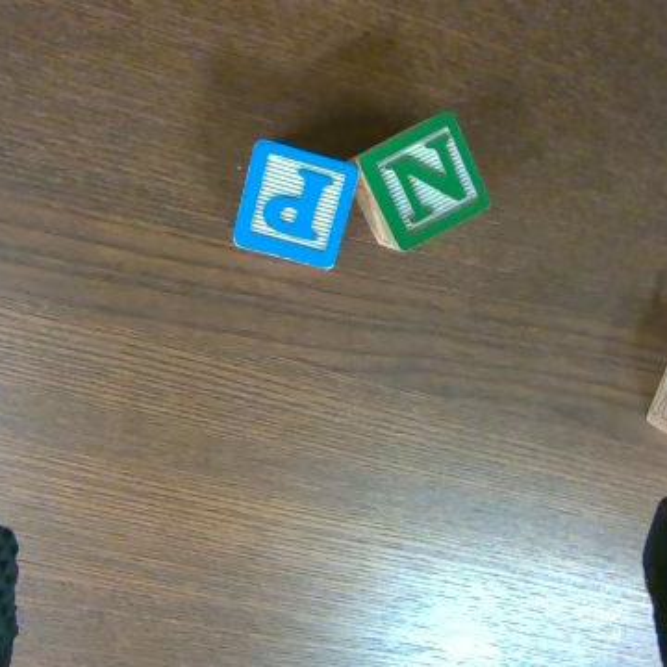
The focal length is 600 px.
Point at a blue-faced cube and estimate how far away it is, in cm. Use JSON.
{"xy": [301, 184], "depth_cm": 16.7}
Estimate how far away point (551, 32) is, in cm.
19.5
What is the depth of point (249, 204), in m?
0.167
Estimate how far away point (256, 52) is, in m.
0.187
